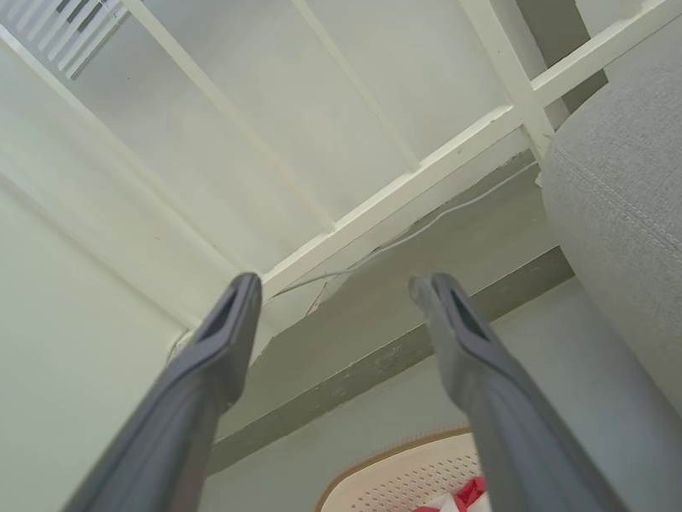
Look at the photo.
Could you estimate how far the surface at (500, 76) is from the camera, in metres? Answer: The surface at (500, 76) sits about 0.645 m away.
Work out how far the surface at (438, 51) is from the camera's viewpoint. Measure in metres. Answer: The camera is 0.860 m from the surface at (438, 51).
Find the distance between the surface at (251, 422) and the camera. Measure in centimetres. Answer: Around 82.4 cm.
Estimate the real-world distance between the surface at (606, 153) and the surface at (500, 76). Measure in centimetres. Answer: I get 36.6 cm.
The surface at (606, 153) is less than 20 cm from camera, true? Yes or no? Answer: no
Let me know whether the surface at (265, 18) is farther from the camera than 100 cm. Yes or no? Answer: no
